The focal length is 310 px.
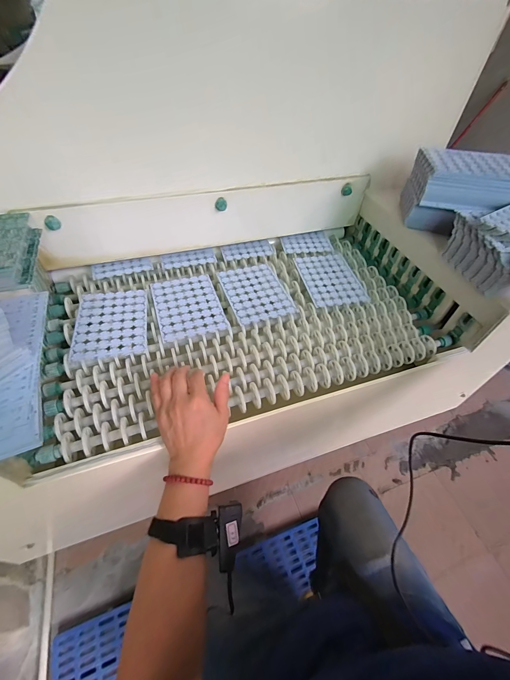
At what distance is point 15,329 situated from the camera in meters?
0.36

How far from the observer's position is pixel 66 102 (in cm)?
47.7

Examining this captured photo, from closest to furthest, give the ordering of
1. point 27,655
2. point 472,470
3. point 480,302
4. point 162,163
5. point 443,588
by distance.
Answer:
point 480,302 → point 162,163 → point 27,655 → point 443,588 → point 472,470

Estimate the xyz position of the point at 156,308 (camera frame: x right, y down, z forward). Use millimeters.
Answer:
(-180, -57, 560)

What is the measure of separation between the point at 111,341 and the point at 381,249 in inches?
23.59

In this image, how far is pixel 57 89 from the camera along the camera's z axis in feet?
1.49

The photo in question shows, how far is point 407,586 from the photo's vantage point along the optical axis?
1.535 ft

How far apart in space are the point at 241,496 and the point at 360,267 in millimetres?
957

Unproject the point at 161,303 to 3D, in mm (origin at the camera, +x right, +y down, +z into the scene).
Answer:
(-174, -67, 569)

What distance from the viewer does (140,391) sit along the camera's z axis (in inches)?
18.17

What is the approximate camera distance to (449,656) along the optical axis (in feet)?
0.75

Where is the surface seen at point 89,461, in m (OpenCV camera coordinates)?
(-0.208, 0.153, 0.388)

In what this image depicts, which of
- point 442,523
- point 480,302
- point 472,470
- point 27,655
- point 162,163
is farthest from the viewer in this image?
point 472,470

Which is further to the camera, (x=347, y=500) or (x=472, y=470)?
(x=472, y=470)

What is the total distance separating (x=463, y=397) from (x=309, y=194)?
61.6 cm

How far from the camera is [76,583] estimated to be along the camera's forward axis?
1004mm

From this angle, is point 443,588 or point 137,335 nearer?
point 137,335

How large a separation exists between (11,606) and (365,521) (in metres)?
1.03

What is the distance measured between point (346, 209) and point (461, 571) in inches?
50.42

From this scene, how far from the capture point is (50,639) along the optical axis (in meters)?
0.92

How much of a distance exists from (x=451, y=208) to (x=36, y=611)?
1.54 m

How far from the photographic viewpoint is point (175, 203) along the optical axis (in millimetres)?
668

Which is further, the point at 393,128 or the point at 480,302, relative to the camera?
the point at 393,128
